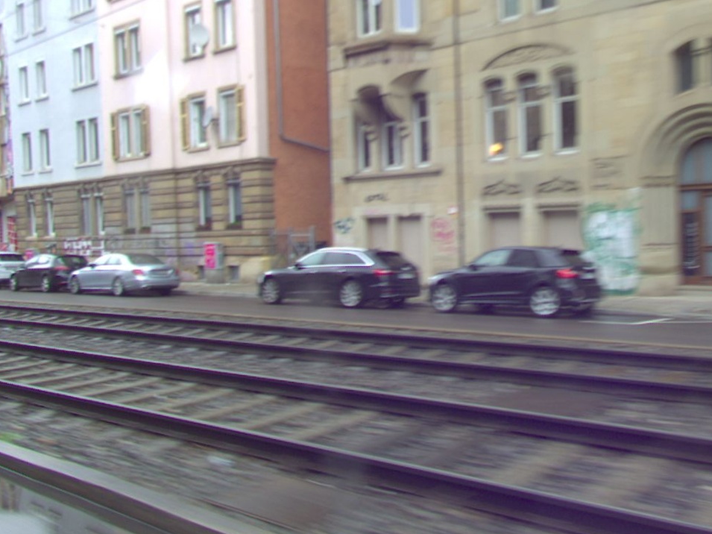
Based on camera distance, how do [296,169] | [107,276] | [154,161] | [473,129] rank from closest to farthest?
[473,129] → [107,276] → [296,169] → [154,161]

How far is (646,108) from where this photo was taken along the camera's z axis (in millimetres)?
16672

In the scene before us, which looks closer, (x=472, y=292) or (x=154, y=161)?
(x=472, y=292)

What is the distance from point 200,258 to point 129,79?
27.1 feet

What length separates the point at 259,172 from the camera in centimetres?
2661

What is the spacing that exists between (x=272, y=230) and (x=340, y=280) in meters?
9.09

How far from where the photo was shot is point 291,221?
91.1 ft

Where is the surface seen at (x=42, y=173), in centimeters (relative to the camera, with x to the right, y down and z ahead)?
(-1498, -444, 3770)

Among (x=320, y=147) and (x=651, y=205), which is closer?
(x=651, y=205)

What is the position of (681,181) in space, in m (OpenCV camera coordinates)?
(7.67, -1.95, 16.73)

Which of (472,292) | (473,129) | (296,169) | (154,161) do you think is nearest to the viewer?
(472,292)

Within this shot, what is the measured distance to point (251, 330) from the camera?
10.2 meters

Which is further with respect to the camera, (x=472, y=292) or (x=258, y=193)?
(x=258, y=193)

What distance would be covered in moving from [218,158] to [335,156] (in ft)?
14.4

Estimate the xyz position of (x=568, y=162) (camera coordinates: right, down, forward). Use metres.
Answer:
(5.35, -2.53, 18.18)

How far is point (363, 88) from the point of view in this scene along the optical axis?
869 inches

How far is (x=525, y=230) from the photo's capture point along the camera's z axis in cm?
1915

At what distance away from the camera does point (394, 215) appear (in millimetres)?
22321

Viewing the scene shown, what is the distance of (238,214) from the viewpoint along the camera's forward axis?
94.1 feet

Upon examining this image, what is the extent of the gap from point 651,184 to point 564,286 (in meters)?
4.43

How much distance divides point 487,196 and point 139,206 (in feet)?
57.2

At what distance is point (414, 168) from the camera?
21.5m

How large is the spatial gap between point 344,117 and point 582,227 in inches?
349
